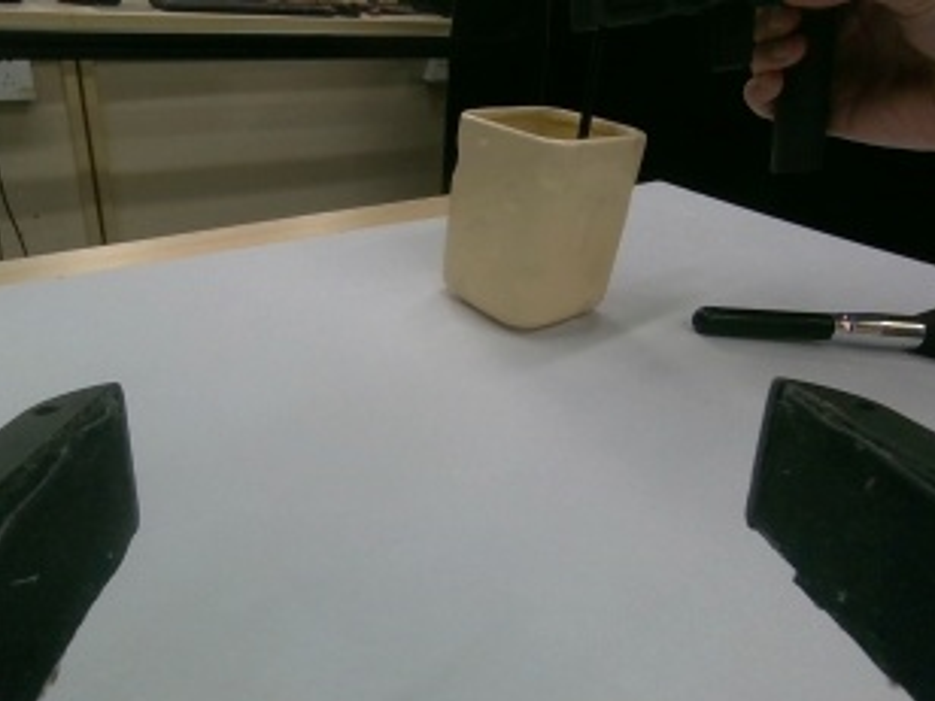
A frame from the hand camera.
(1) As a shutter curtain closes across the frame starting from the left, which is hidden last, the black handle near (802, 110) or the cup?
Solution: the black handle
(2) Would pushing the cup to the left, as seen from the camera, move it toward the black handle?
Solution: no
